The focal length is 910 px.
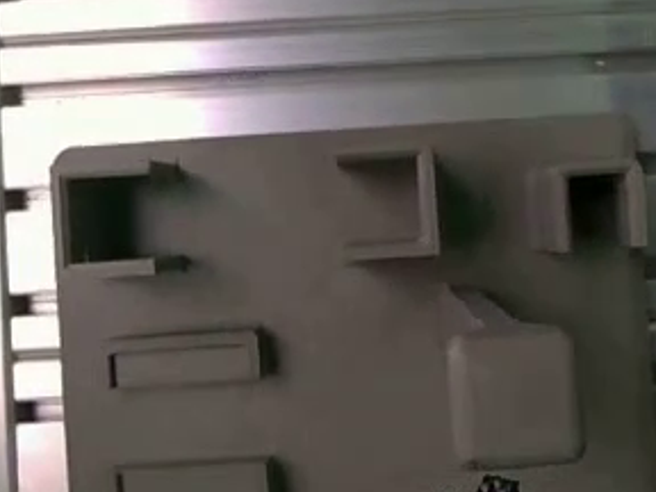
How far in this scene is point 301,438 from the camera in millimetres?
339

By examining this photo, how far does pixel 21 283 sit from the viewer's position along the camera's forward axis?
1.153 ft

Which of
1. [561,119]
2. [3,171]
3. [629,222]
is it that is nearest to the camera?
[629,222]

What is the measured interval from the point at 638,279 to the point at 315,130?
132mm

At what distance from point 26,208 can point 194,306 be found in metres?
0.076

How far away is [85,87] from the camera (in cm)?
34.9

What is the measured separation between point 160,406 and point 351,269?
0.086 metres

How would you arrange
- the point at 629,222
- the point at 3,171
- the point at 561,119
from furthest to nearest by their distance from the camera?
the point at 3,171, the point at 561,119, the point at 629,222

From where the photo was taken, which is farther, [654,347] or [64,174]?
[654,347]

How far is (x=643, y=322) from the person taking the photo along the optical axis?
1.085ft

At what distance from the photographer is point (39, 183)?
13.76 inches

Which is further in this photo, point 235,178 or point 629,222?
point 235,178

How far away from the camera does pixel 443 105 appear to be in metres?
0.338

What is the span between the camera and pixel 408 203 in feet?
1.088

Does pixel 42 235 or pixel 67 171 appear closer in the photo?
pixel 67 171

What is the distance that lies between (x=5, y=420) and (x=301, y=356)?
0.115m

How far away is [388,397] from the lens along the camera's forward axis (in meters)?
0.336

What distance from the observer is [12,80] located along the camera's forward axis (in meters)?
0.350

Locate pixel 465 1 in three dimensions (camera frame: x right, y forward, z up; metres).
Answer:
(0.052, 0.335, 0.093)

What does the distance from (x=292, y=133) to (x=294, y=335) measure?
0.075 meters

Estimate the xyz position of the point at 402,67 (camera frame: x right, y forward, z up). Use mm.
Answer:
(28, 338, 68)

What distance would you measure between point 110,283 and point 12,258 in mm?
40

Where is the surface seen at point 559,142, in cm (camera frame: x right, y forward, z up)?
(8.6, 33.0, 3.9)
